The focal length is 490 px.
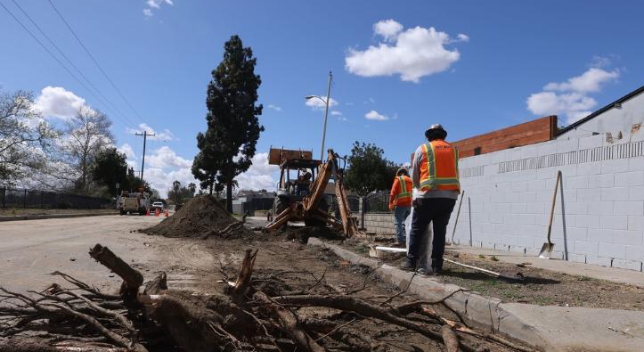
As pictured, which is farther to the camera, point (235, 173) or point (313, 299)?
point (235, 173)

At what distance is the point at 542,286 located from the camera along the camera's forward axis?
5.45m

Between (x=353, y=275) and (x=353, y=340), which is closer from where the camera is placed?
(x=353, y=340)

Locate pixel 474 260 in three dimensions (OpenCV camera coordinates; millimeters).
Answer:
(2420, 1344, 7866)

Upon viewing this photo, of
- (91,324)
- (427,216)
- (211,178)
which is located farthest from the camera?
(211,178)

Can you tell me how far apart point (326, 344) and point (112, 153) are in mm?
60731

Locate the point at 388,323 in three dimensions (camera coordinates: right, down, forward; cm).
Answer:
(54, 120, 400)

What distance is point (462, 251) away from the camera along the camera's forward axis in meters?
9.87

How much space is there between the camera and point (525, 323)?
4035 mm

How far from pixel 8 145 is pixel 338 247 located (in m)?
32.3

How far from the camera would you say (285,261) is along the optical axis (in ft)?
28.2

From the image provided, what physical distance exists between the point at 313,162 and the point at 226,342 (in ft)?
41.1

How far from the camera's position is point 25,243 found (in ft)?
33.0

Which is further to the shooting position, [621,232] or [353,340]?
[621,232]

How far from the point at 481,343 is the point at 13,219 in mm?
22890

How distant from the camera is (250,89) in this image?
39.4 m

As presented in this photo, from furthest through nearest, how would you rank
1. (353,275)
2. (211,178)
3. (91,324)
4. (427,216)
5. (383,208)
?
(211,178), (383,208), (353,275), (427,216), (91,324)

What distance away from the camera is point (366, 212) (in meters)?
18.3

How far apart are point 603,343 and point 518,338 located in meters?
0.60

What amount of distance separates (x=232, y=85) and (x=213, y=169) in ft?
22.3

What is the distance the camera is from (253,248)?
1064 centimetres

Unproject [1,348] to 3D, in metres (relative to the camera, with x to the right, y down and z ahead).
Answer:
(-1.78, 0.96, 2.70)

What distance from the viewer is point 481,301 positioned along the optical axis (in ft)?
15.0
